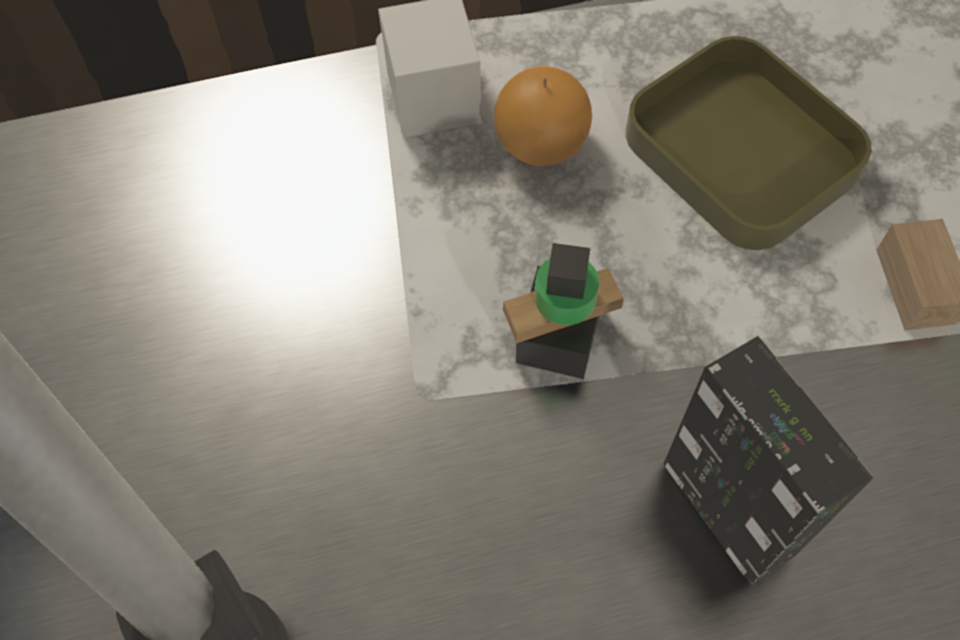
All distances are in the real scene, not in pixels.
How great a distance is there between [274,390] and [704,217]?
0.366m

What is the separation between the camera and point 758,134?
0.871 meters

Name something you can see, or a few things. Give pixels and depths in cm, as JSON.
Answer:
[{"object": "tray", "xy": [746, 141], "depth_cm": 86.8}]

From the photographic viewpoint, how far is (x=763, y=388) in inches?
23.12

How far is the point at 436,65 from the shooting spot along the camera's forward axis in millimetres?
814

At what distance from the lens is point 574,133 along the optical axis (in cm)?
81.4

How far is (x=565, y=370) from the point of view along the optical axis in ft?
2.514

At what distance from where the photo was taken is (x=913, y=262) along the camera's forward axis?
772 mm

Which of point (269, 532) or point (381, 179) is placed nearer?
point (269, 532)

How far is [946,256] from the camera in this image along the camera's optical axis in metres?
0.775

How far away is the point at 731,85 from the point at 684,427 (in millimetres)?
364

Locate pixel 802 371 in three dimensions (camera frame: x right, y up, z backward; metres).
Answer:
(0.241, -0.038, -0.774)

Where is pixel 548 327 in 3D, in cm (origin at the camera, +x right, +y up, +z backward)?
(4.9, -0.5, -73.7)

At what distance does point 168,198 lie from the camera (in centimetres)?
85.3

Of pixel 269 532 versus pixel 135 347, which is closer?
pixel 269 532

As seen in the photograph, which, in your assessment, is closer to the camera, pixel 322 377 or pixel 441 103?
pixel 322 377

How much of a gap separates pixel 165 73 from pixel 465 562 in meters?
0.836

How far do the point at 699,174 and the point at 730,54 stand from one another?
0.127 meters
